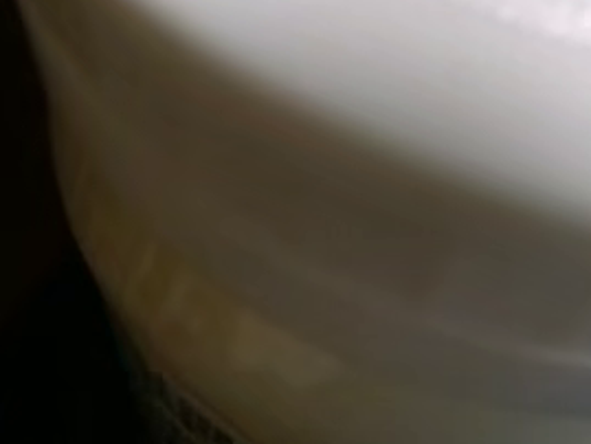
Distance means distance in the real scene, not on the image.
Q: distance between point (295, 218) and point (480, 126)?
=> 0.012 m
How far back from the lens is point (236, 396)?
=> 0.062 m
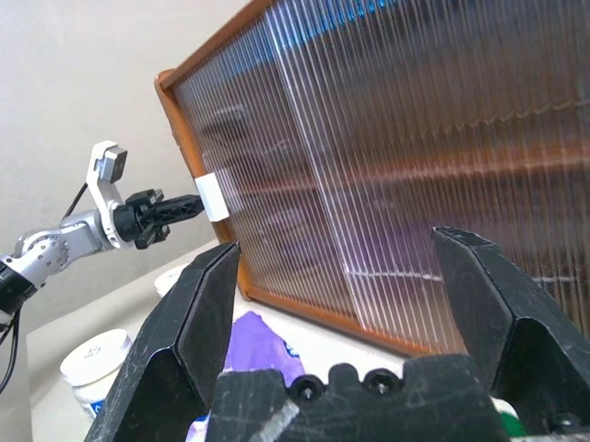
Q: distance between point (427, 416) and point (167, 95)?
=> 0.437 m
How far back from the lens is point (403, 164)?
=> 0.229 m
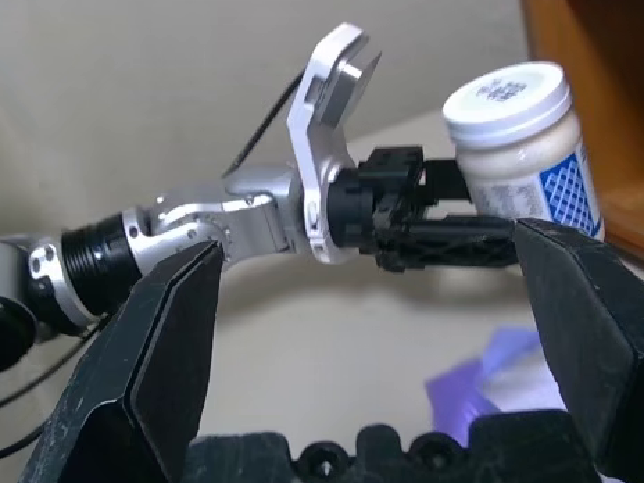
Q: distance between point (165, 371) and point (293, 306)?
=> 0.296 m
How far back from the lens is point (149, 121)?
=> 0.822 m
